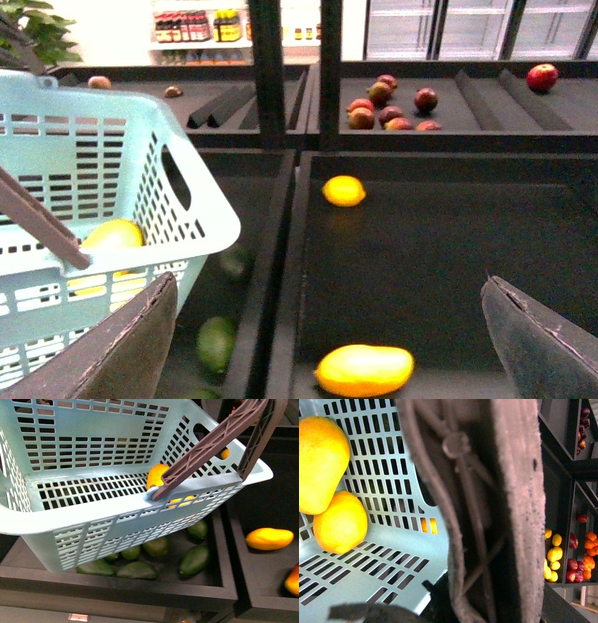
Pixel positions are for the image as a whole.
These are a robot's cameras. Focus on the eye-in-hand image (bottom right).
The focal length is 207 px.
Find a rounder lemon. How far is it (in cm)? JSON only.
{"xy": [340, 523], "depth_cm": 25.1}
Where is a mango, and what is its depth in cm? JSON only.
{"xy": [320, 463], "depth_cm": 21.9}
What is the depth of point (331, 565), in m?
0.258
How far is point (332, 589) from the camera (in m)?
0.223
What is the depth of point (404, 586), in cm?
22.4
